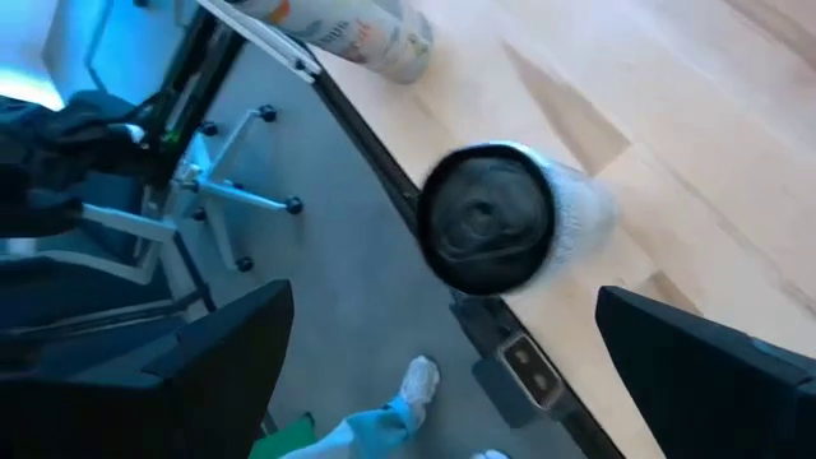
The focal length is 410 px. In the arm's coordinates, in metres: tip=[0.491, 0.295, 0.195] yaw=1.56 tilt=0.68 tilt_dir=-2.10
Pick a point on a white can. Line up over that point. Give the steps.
White can: pixel (375, 32)
Going straight down, the gripper lands at: (509, 282)
Offset right in the image ≈ -0.127 m
Offset up in the image ≈ 0.141 m
Image right, in the arm's axes = (cos(yaw), sin(yaw)) = (cos(1.56), sin(1.56)) = (0.011, 1.000)
Image up, in the arm's axes = (-sin(yaw), cos(yaw)) = (-1.000, 0.011)
Move = offset right × image right + offset up × image up = -0.127 × (0.011, 1.000) + 0.141 × (-1.000, 0.011) = (-0.142, -0.125) m
Goal = tip + move = (0.491, 0.295) + (-0.142, -0.125) = (0.349, 0.170) m
Length of the move = √((-0.142)² + (-0.125)²) = 0.189 m
Lined up to begin with (within 0.02 m)? 0.189 ≥ 0.02, so no
